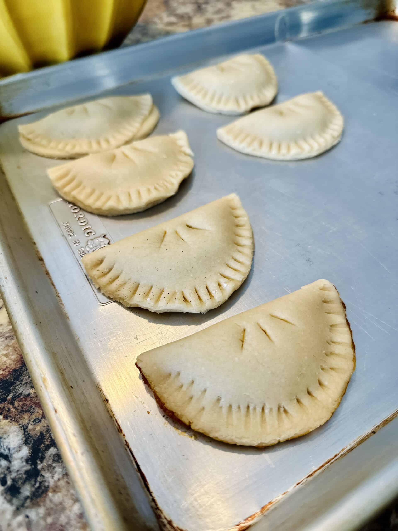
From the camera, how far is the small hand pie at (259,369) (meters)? around 0.266 m
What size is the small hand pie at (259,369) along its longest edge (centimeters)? around 9.7 cm
